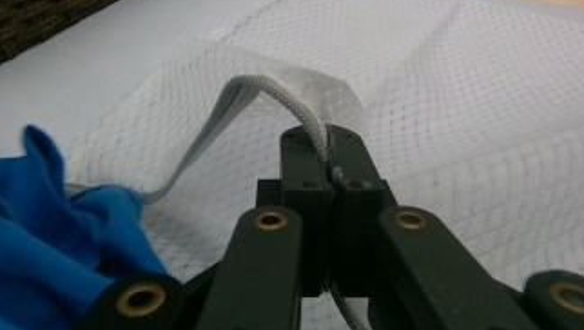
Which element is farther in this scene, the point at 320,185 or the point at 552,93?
the point at 552,93

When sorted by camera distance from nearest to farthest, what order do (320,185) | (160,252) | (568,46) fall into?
(320,185) → (160,252) → (568,46)

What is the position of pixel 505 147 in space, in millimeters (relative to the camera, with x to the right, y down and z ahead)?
(105, -9, 193)

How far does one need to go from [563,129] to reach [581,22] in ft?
0.427

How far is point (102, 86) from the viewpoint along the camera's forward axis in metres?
0.245

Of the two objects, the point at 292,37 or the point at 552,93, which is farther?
the point at 292,37

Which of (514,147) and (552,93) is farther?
(552,93)

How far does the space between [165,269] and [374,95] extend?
5.72 inches

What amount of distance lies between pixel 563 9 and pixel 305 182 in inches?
12.27

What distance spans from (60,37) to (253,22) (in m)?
0.144

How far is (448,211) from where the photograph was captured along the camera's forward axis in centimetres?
16.9

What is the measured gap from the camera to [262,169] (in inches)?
7.53

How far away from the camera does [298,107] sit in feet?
0.352

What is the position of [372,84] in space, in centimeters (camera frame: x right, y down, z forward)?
(4.8, -4.8, 23.3)

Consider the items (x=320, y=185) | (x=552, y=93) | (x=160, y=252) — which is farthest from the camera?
(x=552, y=93)

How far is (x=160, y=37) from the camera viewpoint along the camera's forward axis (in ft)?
0.931

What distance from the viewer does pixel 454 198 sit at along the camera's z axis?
17.3cm

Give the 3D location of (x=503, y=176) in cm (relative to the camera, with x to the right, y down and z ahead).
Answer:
(9.7, 0.5, 18.0)

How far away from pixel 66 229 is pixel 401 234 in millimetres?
133

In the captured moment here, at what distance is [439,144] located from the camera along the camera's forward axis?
197 millimetres

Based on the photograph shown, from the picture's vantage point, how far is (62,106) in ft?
0.767

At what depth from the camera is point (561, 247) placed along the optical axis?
0.509ft
